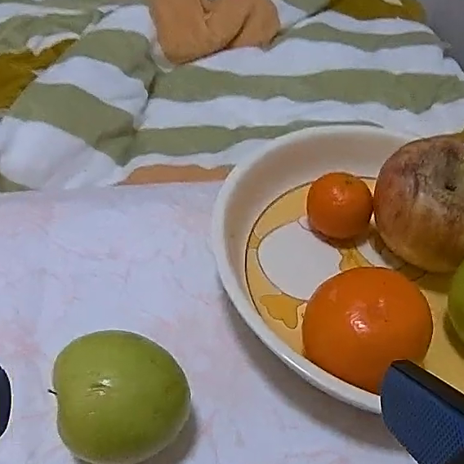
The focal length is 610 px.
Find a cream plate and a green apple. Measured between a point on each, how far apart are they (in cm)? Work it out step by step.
Cream plate: at (271, 261), depth ≈ 31.9 cm
Green apple: at (122, 390), depth ≈ 21.8 cm
Gap in the image plane ≈ 7.9 cm
Depth gap = 31.9 - 21.8 = 10.1 cm
Total distance = √(gap in the image plane² + depth gap²) = √(7.9² + 10.1²) = 12.8 cm
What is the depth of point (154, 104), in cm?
76.2
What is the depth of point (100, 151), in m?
0.651
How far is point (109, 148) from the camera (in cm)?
66.3
